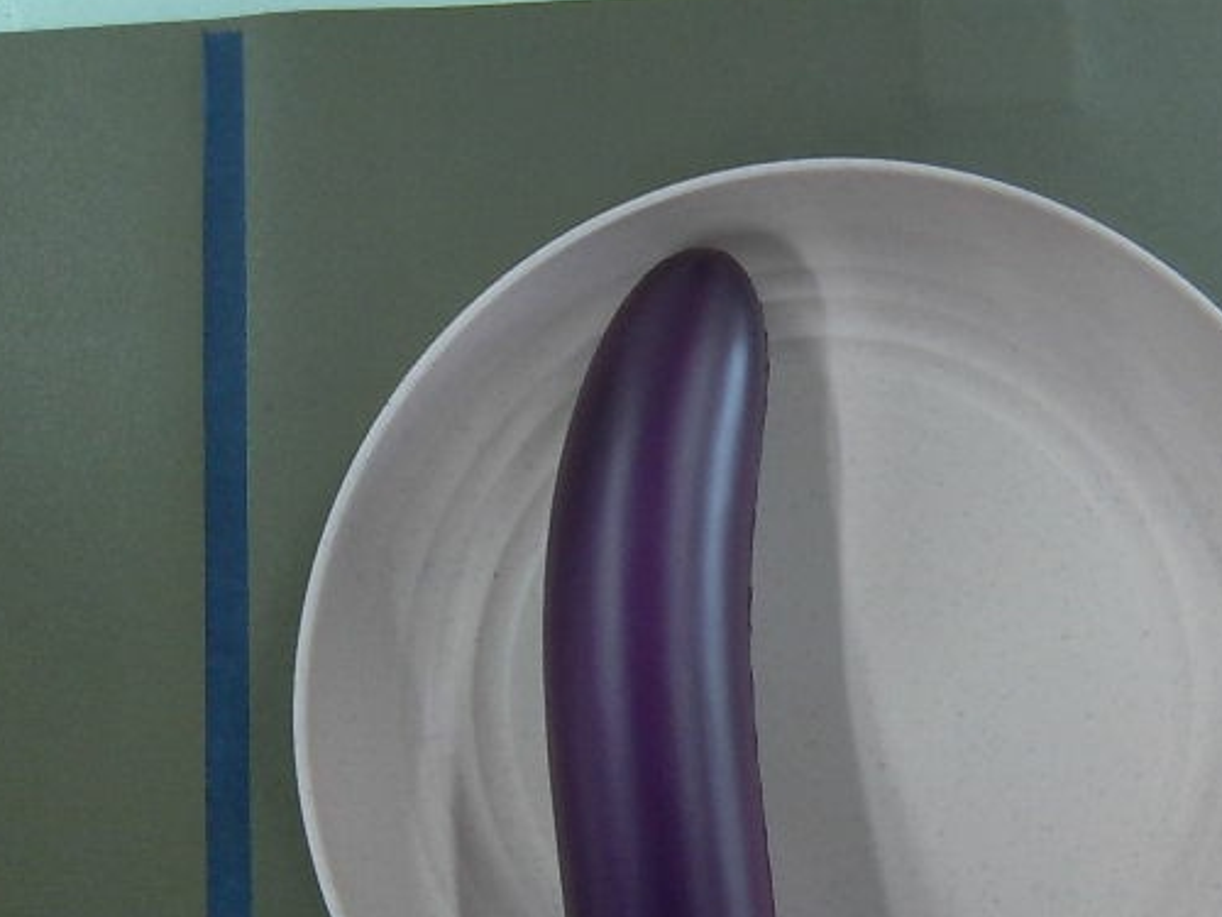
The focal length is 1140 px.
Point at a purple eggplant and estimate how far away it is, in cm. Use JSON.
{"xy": [656, 793], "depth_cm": 21.6}
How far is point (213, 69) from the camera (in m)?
0.282
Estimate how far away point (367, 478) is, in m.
0.241
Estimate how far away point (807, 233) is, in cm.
25.9
